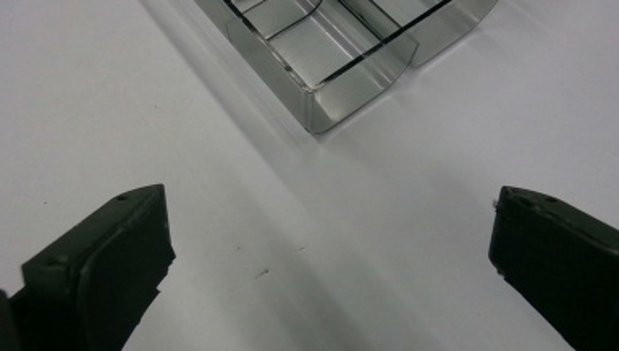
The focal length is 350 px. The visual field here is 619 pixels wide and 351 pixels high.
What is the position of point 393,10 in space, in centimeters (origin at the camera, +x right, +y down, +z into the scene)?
(4.6, -9.0, 19.3)

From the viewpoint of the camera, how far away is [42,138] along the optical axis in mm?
167

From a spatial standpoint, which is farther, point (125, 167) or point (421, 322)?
point (125, 167)

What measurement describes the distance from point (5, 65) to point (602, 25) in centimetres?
31.8

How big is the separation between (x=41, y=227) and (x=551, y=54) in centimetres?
26.2

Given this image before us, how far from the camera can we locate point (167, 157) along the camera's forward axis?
0.538 ft

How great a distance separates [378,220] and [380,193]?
0.041ft

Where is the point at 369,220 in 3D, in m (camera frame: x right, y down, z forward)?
(0.026, 0.020, 0.155)

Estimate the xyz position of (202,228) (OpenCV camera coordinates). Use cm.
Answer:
(-4.7, 2.3, 15.3)

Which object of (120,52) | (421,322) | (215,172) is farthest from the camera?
(120,52)

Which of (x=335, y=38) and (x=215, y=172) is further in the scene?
(x=335, y=38)

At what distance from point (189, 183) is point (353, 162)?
76 mm

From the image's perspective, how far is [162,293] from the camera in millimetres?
143

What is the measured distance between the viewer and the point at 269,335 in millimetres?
138

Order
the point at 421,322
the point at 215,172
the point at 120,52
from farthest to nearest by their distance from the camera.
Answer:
the point at 120,52 > the point at 215,172 > the point at 421,322

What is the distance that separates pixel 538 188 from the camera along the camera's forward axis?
6.31 inches

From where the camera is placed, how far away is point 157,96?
0.17m

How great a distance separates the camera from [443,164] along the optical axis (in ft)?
0.54

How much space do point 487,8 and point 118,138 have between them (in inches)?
7.66

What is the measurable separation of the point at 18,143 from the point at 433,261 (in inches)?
7.94

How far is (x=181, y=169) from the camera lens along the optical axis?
16.2cm

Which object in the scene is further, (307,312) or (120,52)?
(120,52)

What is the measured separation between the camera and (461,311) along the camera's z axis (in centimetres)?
14.2
